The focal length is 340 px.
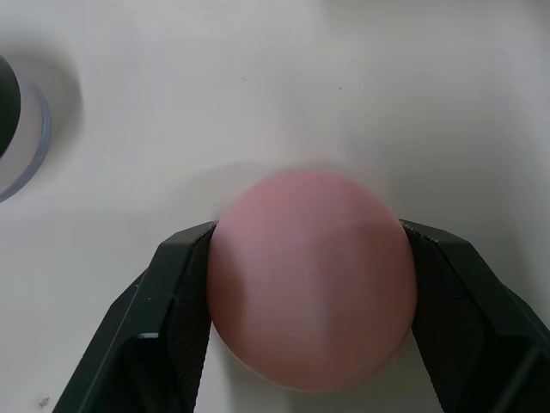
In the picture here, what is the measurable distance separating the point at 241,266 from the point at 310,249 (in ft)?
0.06

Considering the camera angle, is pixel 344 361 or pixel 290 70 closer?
pixel 344 361

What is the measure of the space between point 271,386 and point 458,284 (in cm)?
5.8

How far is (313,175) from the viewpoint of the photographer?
93 millimetres

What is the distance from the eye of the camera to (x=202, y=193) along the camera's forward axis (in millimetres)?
107

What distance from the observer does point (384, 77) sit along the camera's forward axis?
0.12m

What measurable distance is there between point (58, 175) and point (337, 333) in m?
0.10

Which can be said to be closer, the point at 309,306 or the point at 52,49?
the point at 309,306

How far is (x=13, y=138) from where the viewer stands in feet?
0.33

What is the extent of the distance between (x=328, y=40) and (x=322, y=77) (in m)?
0.02

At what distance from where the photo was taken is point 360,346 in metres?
0.08

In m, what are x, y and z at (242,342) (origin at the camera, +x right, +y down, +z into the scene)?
(-0.007, 0.033, 0.079)

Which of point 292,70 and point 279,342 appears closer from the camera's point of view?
point 279,342

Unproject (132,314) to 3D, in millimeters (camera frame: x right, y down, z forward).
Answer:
(-26, 21, 62)

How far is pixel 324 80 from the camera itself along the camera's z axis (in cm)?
12.2

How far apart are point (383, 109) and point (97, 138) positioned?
102 millimetres

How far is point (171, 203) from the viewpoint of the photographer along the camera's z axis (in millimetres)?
106

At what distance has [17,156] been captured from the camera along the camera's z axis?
0.348ft

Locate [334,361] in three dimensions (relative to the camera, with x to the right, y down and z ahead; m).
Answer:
(0.014, 0.036, 0.076)

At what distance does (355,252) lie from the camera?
0.270 feet
